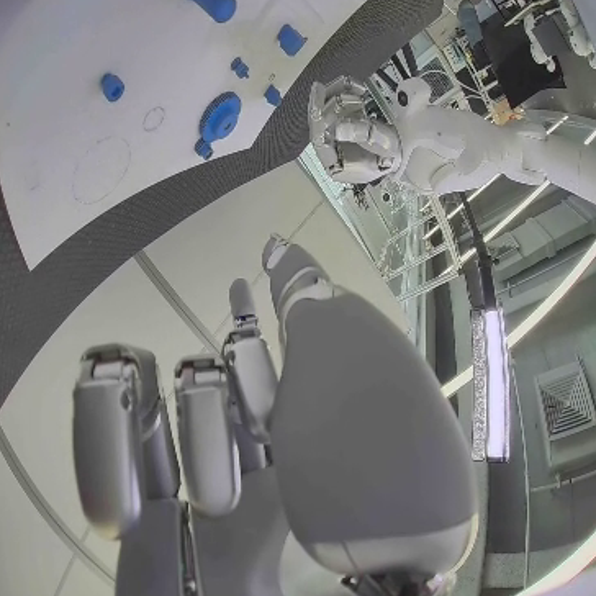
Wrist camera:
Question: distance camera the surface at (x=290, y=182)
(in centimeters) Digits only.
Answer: 124.3

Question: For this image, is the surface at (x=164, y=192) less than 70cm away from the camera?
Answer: Yes

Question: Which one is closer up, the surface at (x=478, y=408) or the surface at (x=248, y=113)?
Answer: surface at (x=248, y=113)

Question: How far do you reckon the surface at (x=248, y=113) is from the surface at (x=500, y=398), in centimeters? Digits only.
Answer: 77.9

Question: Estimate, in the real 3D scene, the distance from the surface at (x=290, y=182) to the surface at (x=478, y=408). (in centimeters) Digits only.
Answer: 123.4

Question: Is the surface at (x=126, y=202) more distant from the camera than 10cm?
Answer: Yes

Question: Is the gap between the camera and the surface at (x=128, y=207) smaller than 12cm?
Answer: No

